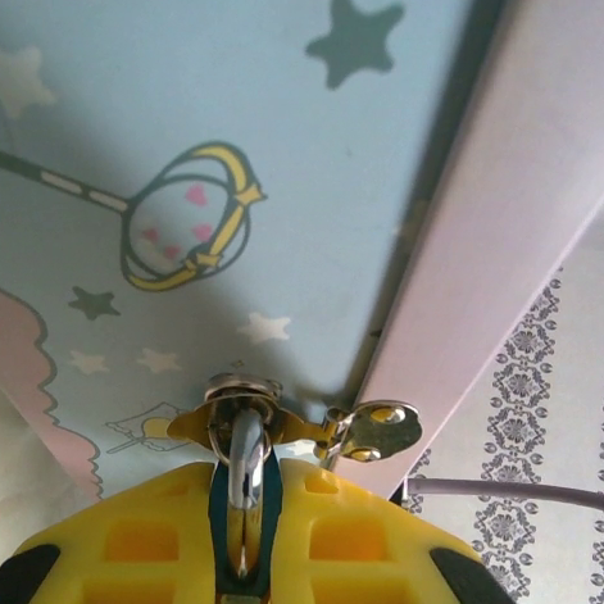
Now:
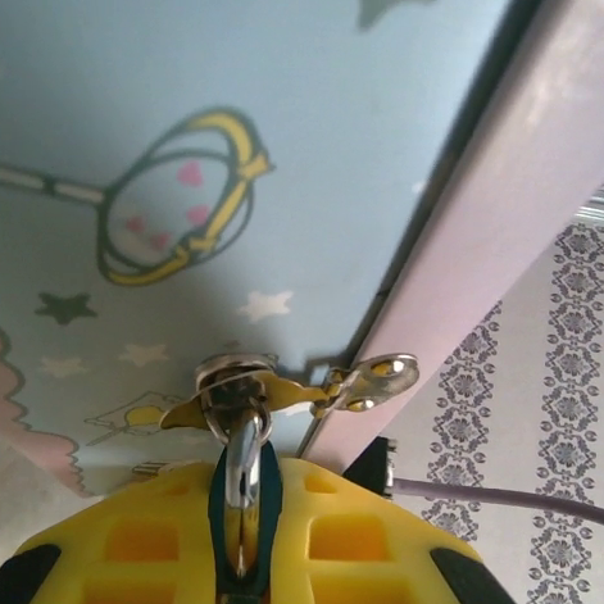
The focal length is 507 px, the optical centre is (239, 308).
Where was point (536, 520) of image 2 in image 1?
[598, 524]
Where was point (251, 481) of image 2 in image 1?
moved
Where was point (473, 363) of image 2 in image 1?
[529, 362]
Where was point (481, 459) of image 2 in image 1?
[538, 461]
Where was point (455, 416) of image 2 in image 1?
[510, 416]
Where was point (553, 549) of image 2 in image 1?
out of view
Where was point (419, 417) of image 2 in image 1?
[473, 417]
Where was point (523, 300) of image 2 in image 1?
[582, 298]
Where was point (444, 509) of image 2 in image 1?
[499, 511]
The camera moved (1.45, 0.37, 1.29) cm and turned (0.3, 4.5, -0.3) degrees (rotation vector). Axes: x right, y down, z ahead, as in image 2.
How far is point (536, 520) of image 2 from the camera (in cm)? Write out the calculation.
Same point in image 1: (598, 524)
Lens distortion: too large to triangulate
Depth: about 62.2 cm
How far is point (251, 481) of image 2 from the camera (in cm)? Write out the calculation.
Same point in image 1: it moved, so can't triangulate
Depth: about 7.0 cm
